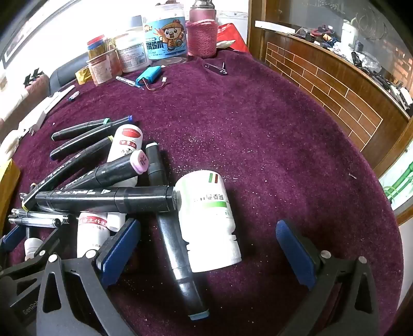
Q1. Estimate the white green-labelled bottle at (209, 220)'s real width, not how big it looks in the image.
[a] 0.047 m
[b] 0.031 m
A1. [b]

